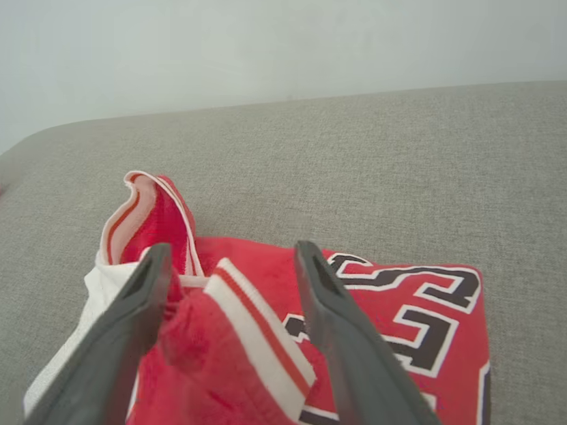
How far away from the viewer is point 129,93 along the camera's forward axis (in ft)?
2.100

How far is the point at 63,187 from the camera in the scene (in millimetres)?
348

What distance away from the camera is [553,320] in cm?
15.8

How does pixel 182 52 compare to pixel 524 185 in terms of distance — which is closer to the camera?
pixel 524 185

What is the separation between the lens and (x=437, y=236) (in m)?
0.204

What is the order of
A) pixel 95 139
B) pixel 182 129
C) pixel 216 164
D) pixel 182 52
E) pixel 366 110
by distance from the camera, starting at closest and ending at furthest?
1. pixel 216 164
2. pixel 366 110
3. pixel 182 129
4. pixel 95 139
5. pixel 182 52

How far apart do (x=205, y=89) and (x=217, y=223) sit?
417mm

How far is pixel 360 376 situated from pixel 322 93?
52.2 cm

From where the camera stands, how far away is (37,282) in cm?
24.9

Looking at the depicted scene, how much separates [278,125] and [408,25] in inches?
9.48

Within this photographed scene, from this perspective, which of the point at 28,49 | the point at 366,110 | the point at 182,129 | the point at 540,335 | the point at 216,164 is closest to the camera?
the point at 540,335

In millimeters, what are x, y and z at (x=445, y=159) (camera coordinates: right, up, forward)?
(114, 37, 252)

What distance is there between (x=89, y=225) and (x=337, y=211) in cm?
21.6

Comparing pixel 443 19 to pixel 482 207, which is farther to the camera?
pixel 443 19

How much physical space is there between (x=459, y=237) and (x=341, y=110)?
0.644ft

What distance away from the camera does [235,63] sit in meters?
0.545

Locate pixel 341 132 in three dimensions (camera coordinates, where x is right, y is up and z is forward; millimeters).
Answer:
(51, 70, 310)

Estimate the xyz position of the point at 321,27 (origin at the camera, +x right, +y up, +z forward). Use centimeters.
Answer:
(5.1, 25.0, 48.1)

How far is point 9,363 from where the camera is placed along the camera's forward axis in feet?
0.668

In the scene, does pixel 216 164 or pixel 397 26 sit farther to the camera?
pixel 397 26

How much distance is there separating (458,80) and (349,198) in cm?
34.0

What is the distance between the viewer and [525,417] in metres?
0.135

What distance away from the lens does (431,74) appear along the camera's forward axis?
0.481 metres
